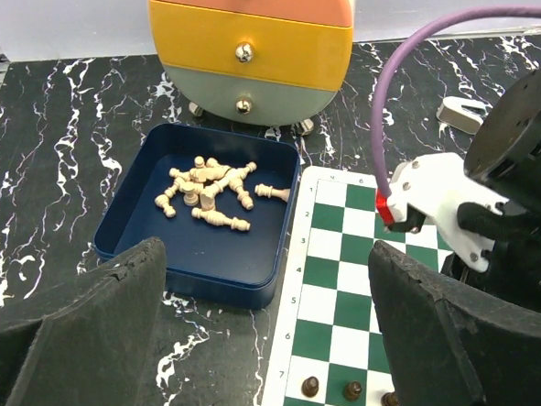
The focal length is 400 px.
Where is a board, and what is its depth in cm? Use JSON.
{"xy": [326, 347], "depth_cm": 38.6}
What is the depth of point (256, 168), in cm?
50.7
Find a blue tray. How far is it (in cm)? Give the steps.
Location: (223, 260)
Endpoints: (116, 193), (286, 230)
Size in pixels = sqrt((286 - 116)^2 + (230 - 193)^2) = 174 px
True size: about 19.2 cm
Depth = focal length * true size / size in pixels = 400 * 19.2 / 174 = 44.1 cm
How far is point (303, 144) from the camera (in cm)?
54.2
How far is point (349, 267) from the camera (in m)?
0.44
